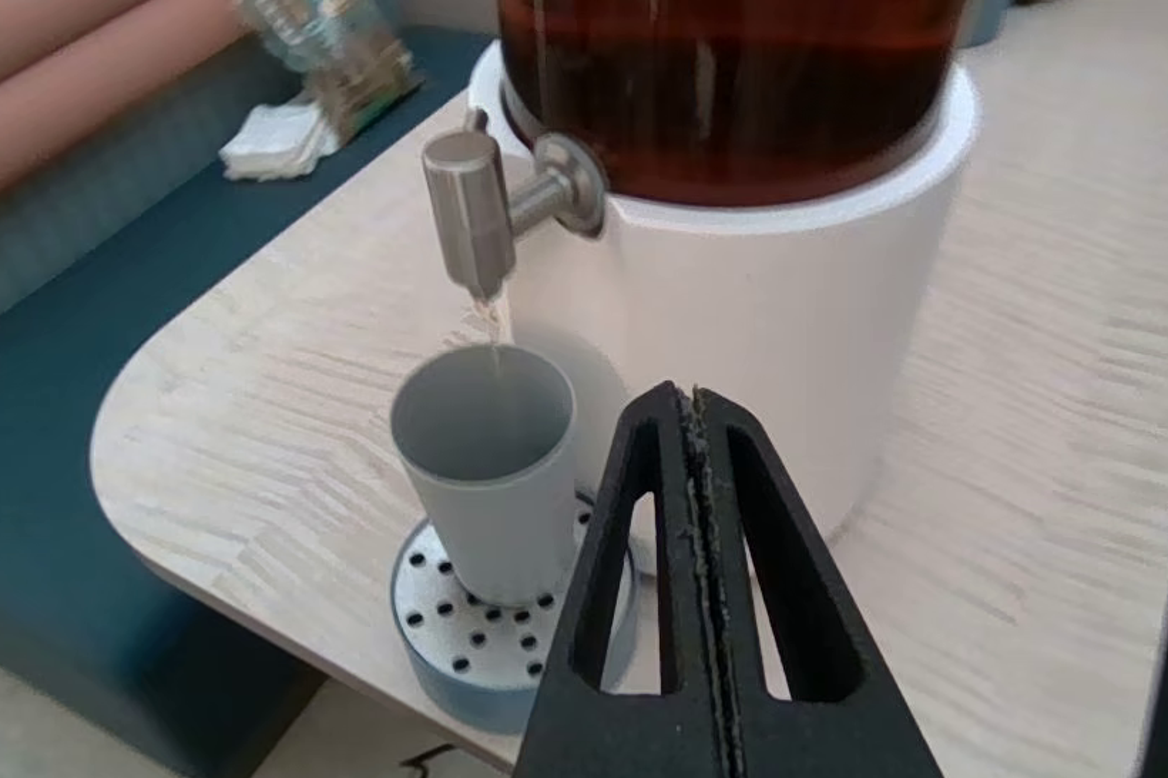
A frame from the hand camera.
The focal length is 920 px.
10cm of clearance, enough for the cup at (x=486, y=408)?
yes
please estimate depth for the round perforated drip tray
~42.8cm
